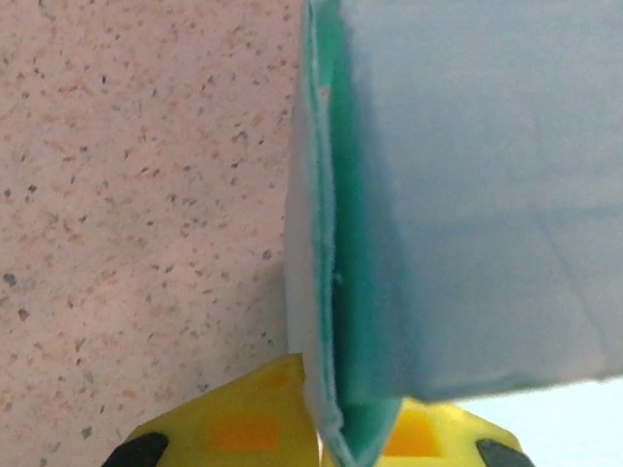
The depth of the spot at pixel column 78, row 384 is 0.146 m.
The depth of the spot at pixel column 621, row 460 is 0.153 m.
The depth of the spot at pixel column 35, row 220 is 0.155 m.
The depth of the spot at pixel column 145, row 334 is 0.152 m.
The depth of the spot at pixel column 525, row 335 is 0.038 m.
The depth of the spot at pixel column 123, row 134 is 0.166 m.
